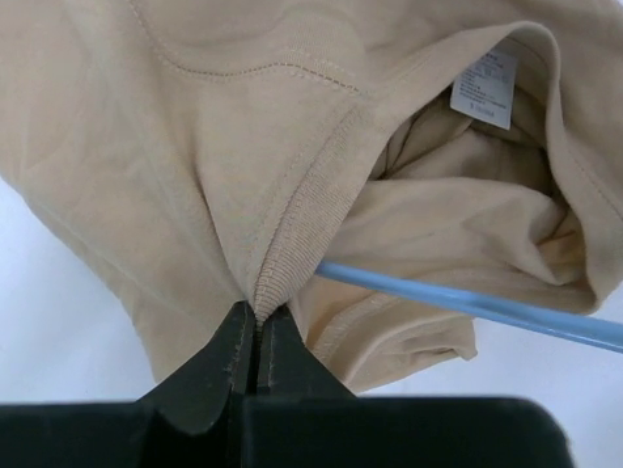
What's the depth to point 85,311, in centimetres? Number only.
29.6

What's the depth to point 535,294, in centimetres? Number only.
23.9

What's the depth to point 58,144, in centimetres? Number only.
21.7

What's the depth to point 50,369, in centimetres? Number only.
30.5

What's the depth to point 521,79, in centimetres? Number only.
23.6

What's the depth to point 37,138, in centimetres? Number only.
22.2

